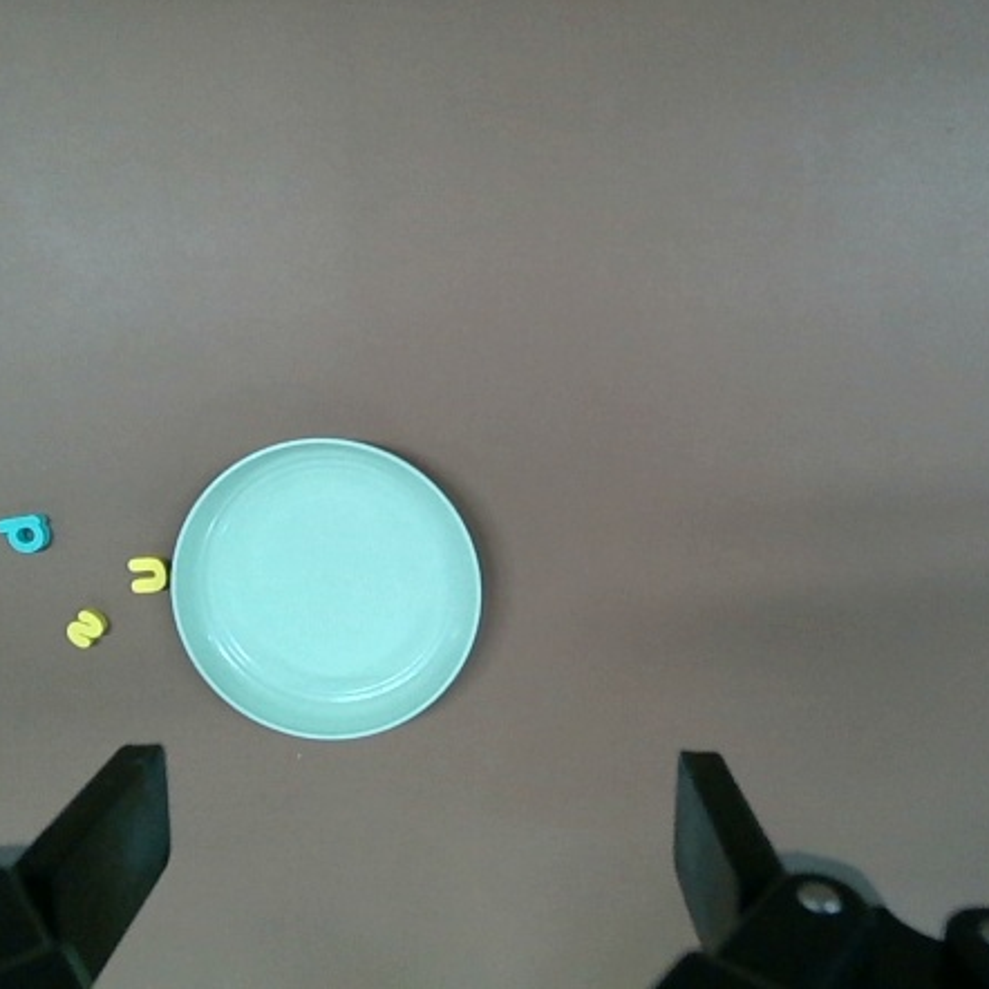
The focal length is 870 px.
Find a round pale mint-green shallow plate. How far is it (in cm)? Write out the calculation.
Location: (325, 562)
Edges: (173, 589), (479, 589)
Size in pixels = 479 − 173 = 306 px
Actual size ≈ 19.6 cm
Depth = focal length × actual size / size in pixels = 870 × 19.6 / 306 = 55.7 cm
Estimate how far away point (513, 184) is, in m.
0.536
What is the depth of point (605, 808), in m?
0.597
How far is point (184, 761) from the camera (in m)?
0.597
